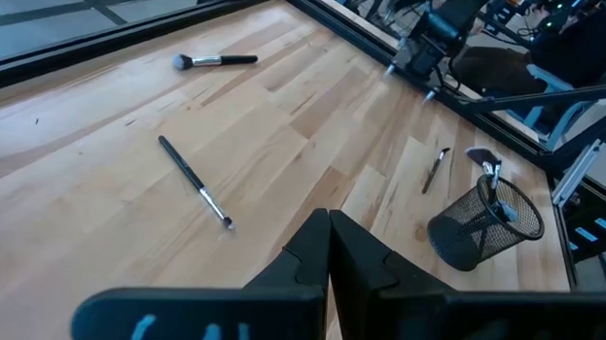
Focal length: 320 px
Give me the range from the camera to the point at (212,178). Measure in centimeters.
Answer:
35 centimeters.
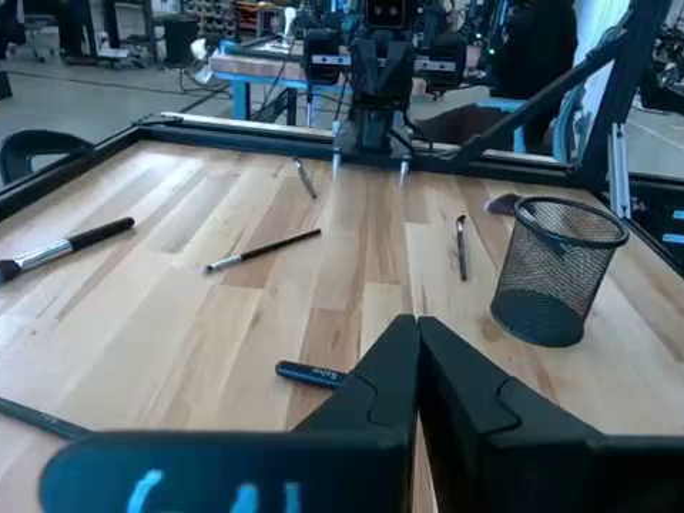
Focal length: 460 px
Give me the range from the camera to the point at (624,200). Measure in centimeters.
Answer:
65 centimeters.
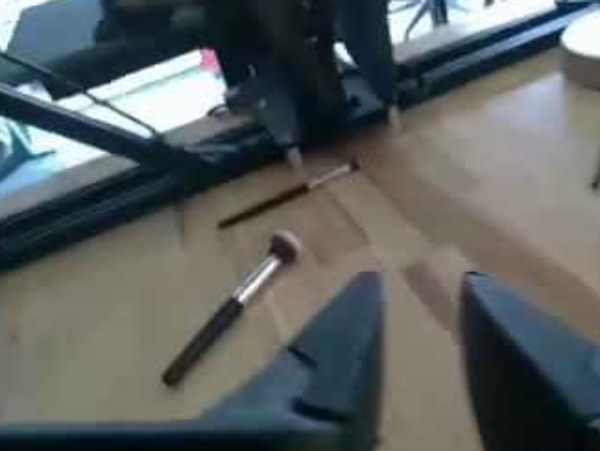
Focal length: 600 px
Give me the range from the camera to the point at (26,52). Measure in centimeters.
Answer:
100 centimeters.
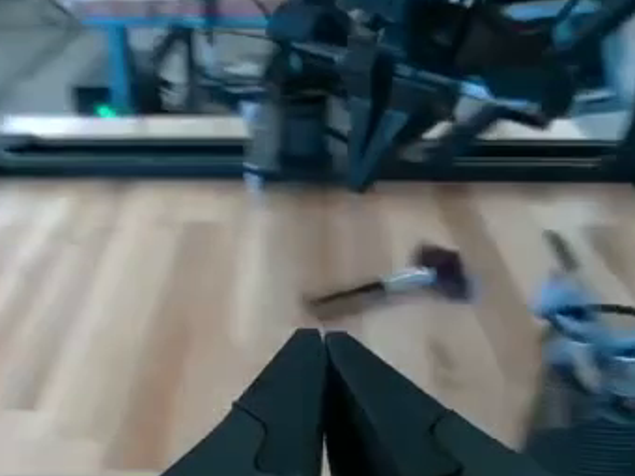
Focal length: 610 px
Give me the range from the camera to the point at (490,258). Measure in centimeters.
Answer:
55 centimeters.
